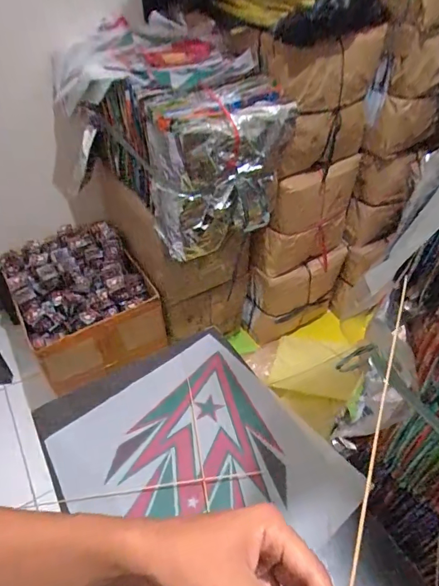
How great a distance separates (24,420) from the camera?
5.560 ft

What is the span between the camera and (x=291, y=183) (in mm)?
1317

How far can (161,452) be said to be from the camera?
2.284 ft

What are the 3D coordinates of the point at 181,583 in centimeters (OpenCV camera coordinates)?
(-2.4, 18.4, 25.9)

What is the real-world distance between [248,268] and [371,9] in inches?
33.46

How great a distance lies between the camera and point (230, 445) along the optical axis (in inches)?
27.53

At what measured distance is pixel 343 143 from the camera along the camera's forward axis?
133.2 cm

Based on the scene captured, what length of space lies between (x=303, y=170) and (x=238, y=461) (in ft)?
3.174

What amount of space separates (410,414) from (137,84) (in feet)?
3.045

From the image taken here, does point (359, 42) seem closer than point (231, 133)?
No

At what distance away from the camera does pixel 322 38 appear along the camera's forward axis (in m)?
1.064

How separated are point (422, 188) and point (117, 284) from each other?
1119 mm

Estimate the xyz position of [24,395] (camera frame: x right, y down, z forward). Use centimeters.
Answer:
(-80.9, 42.4, 168.7)

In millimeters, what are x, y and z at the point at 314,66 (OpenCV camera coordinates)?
(259, -617, 1109)

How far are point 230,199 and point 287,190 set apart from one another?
0.910ft

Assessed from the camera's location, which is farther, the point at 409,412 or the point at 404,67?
the point at 404,67

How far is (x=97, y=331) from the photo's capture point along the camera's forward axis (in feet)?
4.422

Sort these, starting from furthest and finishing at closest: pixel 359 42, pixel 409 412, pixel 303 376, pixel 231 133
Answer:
pixel 303 376 → pixel 359 42 → pixel 231 133 → pixel 409 412

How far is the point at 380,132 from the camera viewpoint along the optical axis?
1375 millimetres

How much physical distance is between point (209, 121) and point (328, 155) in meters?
0.512

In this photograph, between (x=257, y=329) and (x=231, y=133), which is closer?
(x=231, y=133)

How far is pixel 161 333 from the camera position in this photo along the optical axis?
1.449 meters

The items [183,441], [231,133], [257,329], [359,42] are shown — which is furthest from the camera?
[257,329]
